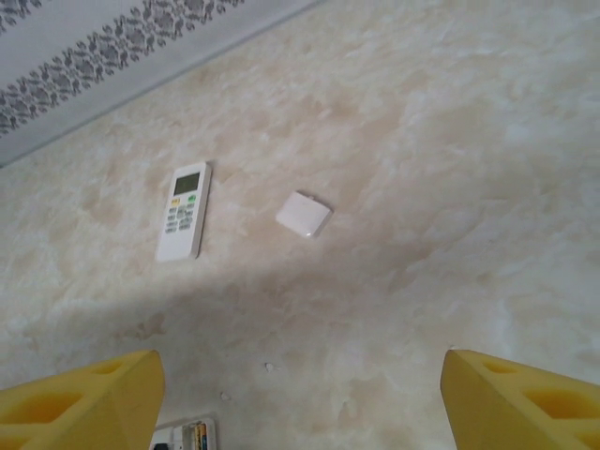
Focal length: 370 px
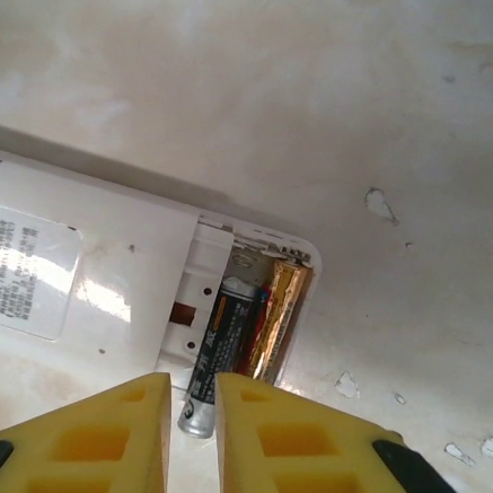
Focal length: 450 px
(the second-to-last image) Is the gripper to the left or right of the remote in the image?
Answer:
right
